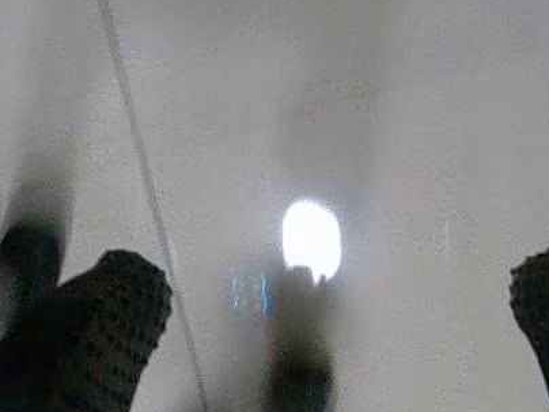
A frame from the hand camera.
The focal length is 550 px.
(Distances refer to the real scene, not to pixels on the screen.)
pixel [216, 169]–pixel [11, 400] distance: 0.539 m
pixel [389, 196] to pixel [401, 131] dist: 0.071 m
distance camera to pixel [389, 196]: 0.578 m
pixel [44, 393] distance to camera: 0.064 m
farthest of pixel [11, 400] and pixel [216, 169]: pixel [216, 169]
